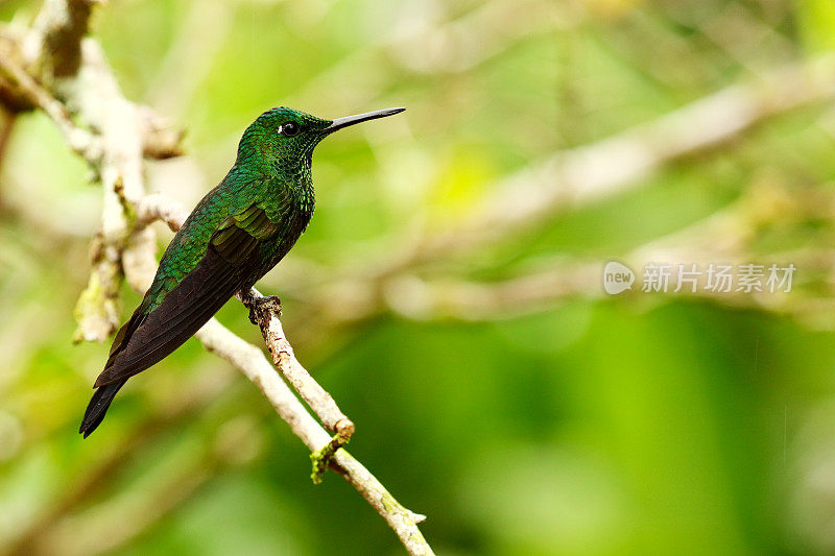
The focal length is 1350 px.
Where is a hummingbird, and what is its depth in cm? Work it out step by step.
Location: (222, 244)
Endpoints: (81, 432), (382, 110)
Size in pixels = √((382 − 81)² + (432 − 110)²) = 441 px
Real size ≈ 11.8 cm
Depth = focal length × real size ÷ size in pixels = 1350 × 11.8 ÷ 441 = 36.1 cm
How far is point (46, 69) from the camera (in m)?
0.48
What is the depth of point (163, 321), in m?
0.34
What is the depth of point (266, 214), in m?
0.36
